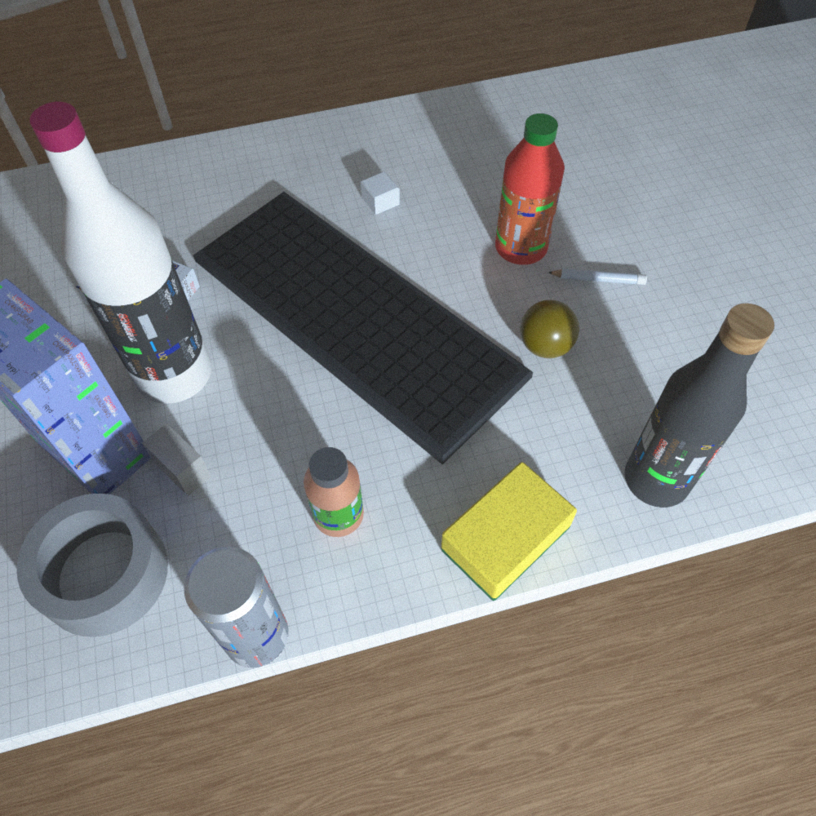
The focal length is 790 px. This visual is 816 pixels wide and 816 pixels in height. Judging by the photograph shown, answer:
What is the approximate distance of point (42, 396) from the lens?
22.58 inches

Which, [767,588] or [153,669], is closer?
[153,669]

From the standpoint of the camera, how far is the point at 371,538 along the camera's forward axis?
0.686 metres

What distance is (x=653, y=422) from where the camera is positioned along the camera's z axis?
24.77 inches

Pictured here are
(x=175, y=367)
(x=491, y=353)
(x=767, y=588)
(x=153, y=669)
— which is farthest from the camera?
(x=767, y=588)

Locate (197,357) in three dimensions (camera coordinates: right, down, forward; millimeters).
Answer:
(-197, -47, 736)

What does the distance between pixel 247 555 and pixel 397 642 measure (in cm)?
103.2

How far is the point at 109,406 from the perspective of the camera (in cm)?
63.9

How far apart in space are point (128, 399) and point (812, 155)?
817 millimetres

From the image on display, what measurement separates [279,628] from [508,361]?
329mm

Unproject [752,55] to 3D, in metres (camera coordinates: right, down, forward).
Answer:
(0.448, -0.458, 1.026)

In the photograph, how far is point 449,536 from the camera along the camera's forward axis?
0.647 m

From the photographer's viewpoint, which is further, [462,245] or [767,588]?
[767,588]

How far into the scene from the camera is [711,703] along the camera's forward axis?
4.743 ft

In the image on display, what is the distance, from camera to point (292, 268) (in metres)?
0.823

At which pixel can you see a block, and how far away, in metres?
[380, 192], 0.866 metres

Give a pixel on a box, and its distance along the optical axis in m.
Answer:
[64,396], 0.592 m

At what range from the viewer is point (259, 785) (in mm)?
1381

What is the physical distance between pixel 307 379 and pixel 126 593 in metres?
0.263
